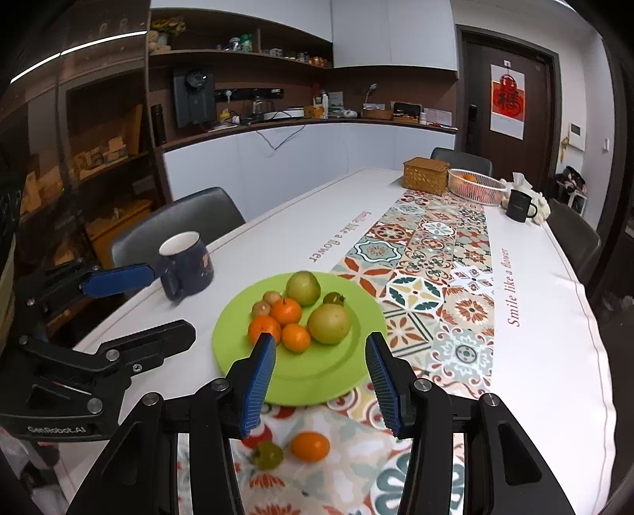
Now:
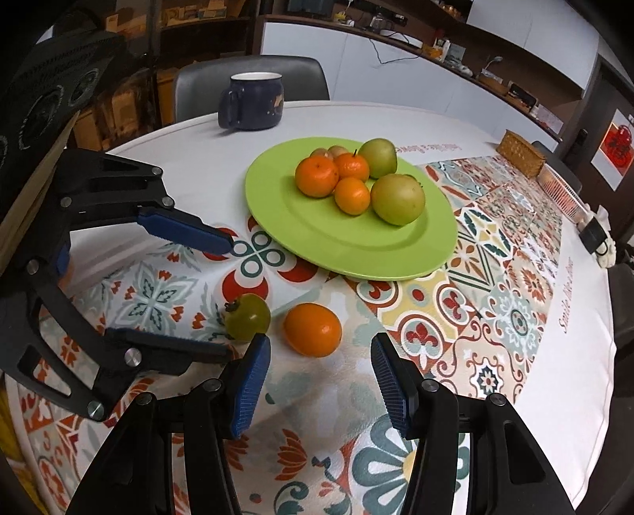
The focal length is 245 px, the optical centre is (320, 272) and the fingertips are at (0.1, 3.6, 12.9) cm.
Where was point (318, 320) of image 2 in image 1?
[311, 441]
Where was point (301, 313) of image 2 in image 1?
[298, 440]
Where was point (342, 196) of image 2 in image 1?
[288, 342]
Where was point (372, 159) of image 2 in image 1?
[299, 295]
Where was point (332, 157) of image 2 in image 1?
[268, 306]
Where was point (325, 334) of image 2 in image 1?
[318, 447]
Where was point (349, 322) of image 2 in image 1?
[332, 429]
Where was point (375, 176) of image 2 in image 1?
[306, 304]
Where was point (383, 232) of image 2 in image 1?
[329, 354]
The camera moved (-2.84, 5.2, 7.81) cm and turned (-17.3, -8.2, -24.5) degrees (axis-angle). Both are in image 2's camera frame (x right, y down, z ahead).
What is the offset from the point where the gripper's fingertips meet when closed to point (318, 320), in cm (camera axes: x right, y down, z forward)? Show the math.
Match in image 1: (311, 441)
Lens distortion: too large to triangulate
Depth ≈ 13.5 cm
Right of the camera = (x - centre x) * depth / focal length = (318 - 320) * 13.5 / 245 = -0.1 cm
Down from the camera = (y - centre y) * depth / focal length = (320 - 272) * 13.5 / 245 = 2.6 cm
Offset = (right, down, depth) - fingertips = (-0.1, 2.6, 13.5) - (0.1, 3.6, 12.9) = (-0.2, -1.0, 0.6) cm
Would closing now pinch that exact spot? maybe
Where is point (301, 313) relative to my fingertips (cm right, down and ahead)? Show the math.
Match in image 1: (298, 440)
Lens distortion: too large to triangulate
Depth ≈ 13.8 cm
Right of the camera = (x - centre x) * depth / focal length = (301 - 320) * 13.8 / 245 = -1.1 cm
Down from the camera = (y - centre y) * depth / focal length = (313 - 272) * 13.8 / 245 = 2.3 cm
Offset = (right, down, depth) - fingertips = (-1.1, 2.3, 13.8) - (0.1, 3.6, 12.9) = (-1.2, -1.3, 0.9) cm
Would closing now pinch that exact spot? maybe
